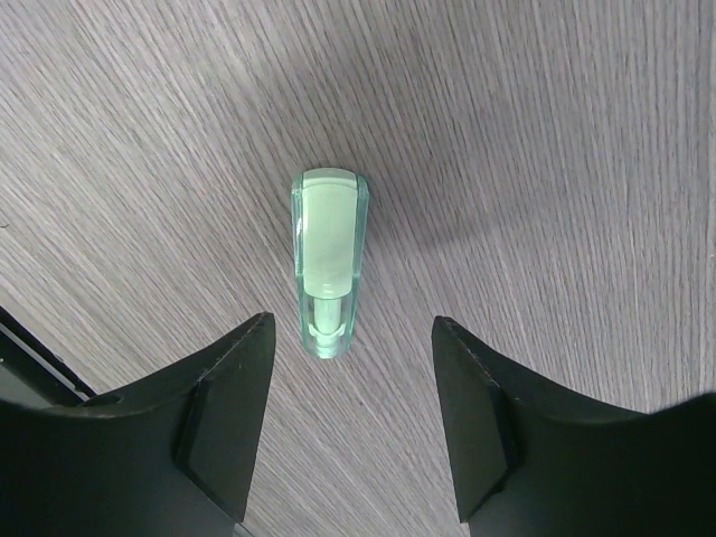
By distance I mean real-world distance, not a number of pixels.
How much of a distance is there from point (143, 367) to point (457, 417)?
159mm

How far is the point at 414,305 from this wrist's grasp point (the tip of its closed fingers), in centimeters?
5.3

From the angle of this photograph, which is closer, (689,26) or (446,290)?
(689,26)

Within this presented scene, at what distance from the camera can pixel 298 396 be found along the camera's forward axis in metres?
0.222

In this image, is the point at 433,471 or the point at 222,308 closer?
the point at 222,308

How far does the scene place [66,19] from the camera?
0.421 ft

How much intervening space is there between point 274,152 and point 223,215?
3.2 cm

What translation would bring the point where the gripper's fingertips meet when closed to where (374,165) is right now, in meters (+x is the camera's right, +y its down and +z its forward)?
(0.008, -0.055, 0.009)

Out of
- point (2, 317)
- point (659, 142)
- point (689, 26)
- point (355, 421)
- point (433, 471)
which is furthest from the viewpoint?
point (433, 471)

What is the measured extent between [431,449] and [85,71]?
240 mm

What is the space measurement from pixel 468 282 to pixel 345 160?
7.6 cm

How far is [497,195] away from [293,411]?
148mm

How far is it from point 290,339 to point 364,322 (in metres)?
0.035

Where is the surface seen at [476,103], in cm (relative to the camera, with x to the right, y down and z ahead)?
(4.0, -5.6, 14.8)

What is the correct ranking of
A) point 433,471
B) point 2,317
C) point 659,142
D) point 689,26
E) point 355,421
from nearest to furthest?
point 689,26
point 659,142
point 2,317
point 355,421
point 433,471

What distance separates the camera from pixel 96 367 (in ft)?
0.669

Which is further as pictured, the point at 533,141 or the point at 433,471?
the point at 433,471

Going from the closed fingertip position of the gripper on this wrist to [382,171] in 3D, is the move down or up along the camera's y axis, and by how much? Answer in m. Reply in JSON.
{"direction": "up", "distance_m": 0.053}

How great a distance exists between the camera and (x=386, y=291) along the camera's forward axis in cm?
18.9

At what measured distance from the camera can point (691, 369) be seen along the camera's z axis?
22.8 centimetres

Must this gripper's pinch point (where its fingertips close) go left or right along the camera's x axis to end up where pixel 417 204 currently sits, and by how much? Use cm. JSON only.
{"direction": "right", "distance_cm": 2.5}

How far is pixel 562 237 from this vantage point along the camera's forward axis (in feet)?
0.589

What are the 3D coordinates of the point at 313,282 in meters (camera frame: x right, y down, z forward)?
(-0.017, 0.005, 0.166)

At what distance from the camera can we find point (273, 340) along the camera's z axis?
0.145 meters

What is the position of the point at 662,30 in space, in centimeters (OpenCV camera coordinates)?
(9.7, -7.6, 13.9)

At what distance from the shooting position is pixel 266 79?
141mm

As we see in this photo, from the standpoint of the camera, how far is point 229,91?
0.465 feet
